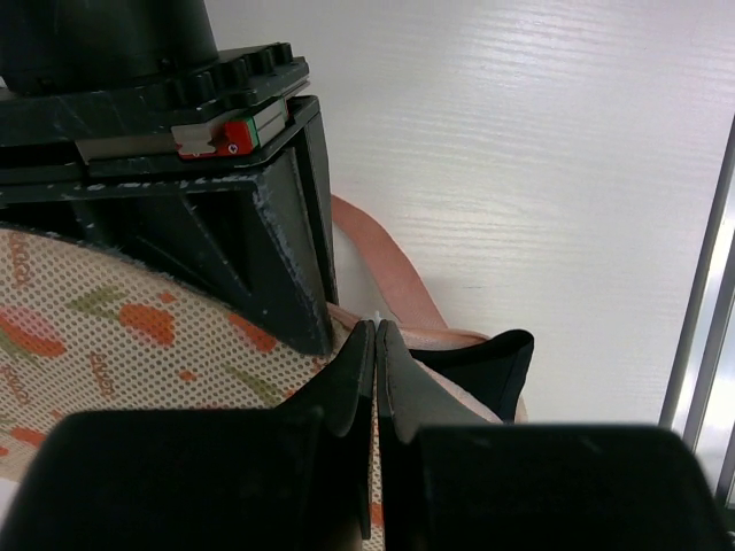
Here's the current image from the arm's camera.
- pixel column 659, row 201 distance from lens: 24.4cm
- camera-to-pixel column 391, row 331 distance: 13.2cm
- camera range to pixel column 98, row 177: 11.4cm
- pixel column 279, row 189/pixel column 219, row 312 closer to camera: pixel column 279, row 189
- greater camera distance (pixel column 249, row 387, pixel column 557, row 55): pixel column 557, row 55
